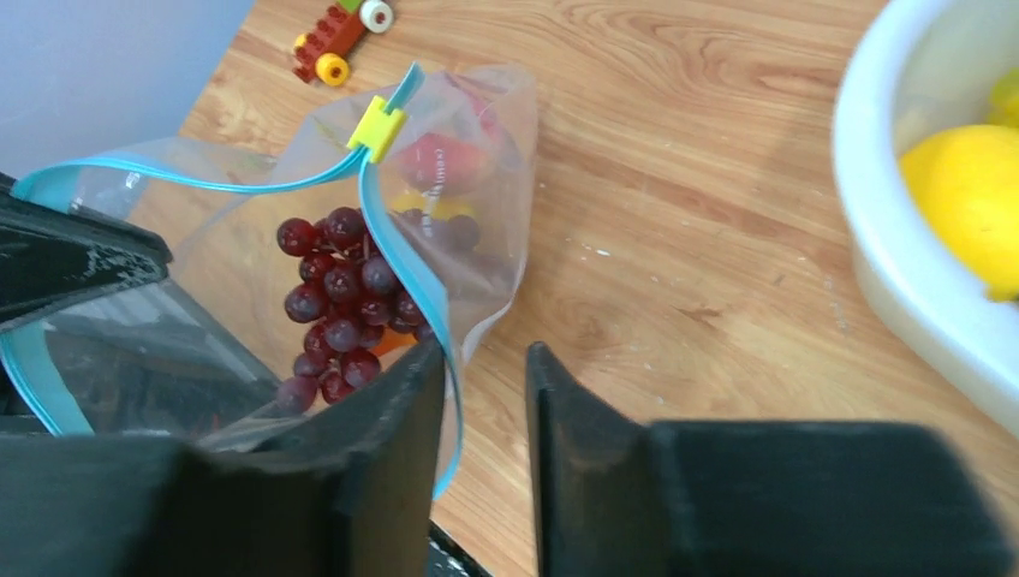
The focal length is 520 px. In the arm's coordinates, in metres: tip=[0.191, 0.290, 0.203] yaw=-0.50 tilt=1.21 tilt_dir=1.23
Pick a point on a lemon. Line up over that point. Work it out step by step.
Lemon: at (960, 167)
Going straight down, the gripper lands at: (618, 398)
Offset right in the image: about 0.160 m
Offset up in the image: about 0.077 m
Image right, in the arm's axes = (cos(yaw), sin(yaw)) = (cos(-0.50), sin(-0.50)) = (0.878, -0.479)
Image up, in the arm's axes = (-sin(yaw), cos(yaw)) = (0.479, 0.878)
Move = offset right * image right + offset up * image up = 0.160 * (0.878, -0.479) + 0.077 * (0.479, 0.878) = (0.177, -0.009) m
Target = tip + move = (0.191, 0.290) + (0.177, -0.009) = (0.368, 0.281) m
Distance to move = sqrt(0.177^2 + (-0.009)^2) = 0.177 m
Lined up already (within 0.02 m)? 0.177 >= 0.02, so no
